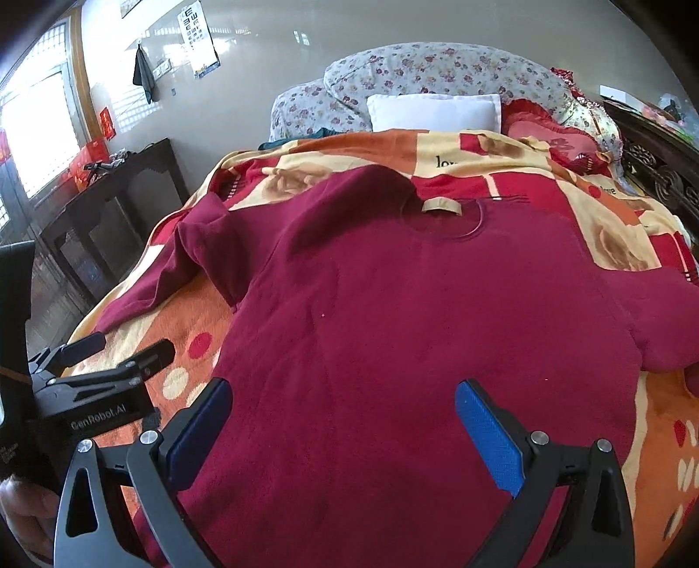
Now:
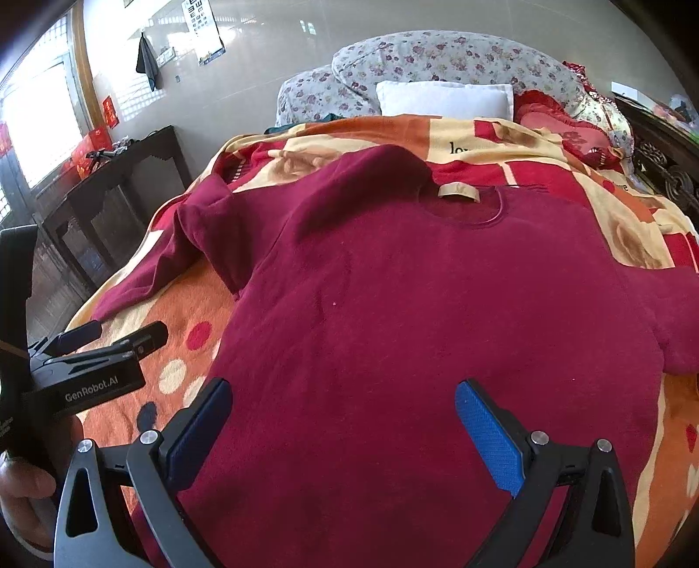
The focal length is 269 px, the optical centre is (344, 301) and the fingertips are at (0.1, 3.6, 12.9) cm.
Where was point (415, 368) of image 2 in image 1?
[399, 371]
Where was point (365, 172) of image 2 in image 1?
[351, 192]
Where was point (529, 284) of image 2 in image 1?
[505, 292]
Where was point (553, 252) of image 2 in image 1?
[529, 261]
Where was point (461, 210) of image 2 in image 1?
[443, 224]
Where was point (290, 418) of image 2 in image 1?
[285, 418]
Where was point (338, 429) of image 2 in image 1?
[330, 427]
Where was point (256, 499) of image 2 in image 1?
[255, 495]
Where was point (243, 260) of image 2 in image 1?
[240, 275]
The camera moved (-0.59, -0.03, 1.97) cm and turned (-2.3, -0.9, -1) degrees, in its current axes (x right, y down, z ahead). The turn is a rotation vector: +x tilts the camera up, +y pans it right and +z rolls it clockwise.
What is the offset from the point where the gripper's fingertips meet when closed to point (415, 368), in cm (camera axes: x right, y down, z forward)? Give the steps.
In image 1: (399, 371)
Lens distortion: too large to triangulate
Depth ~ 16.3 cm
Right of the camera ~ 4.5 cm
Down from the camera ~ 4.2 cm
Offset = (right, down, depth) - fingertips = (4.5, 4.2, 16.3) - (0.1, 3.6, 12.9) = (4.4, 0.6, 3.4) cm
Between the fingers? no
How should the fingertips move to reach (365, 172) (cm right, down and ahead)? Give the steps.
In image 1: (351, 192)
Lens distortion: small
Without the rotation = (351, 192) rotated by (2.3, 0.9, 1) degrees = (357, 179)
Disparity in x = 357 - 365 = -8 px, too small to triangulate
Depth ~ 23.2 cm
Right of the camera ~ 1.9 cm
Down from the camera ~ -12.1 cm
Offset = (right, down, depth) - fingertips = (1.9, -12.1, 23.2) - (0.1, 3.6, 12.9) = (1.8, -15.7, 10.3) cm
Between the fingers? no
